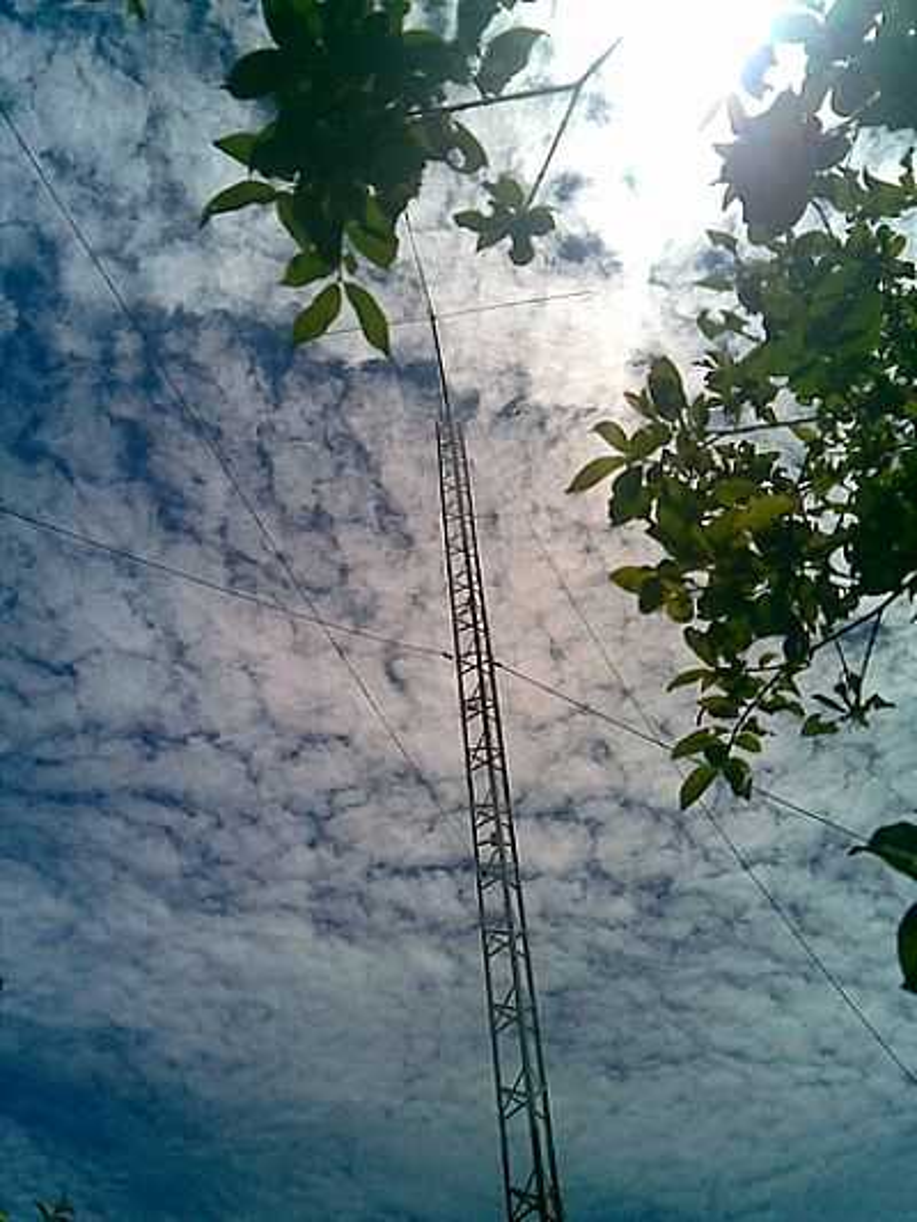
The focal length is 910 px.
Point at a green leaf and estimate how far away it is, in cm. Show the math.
Pixel: (239, 198)
Edges: (202, 212), (273, 189)
Span in the image = sqrt((273 - 202)**2 + (212 - 189)**2) = 75 px
Real span ~ 7.0 cm
Distance = focal length * real span / span in the image = 910 * 7.0 / 75 = 84.9 cm
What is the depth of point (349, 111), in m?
0.89
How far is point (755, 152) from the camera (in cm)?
104.6
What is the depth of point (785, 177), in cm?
105.6
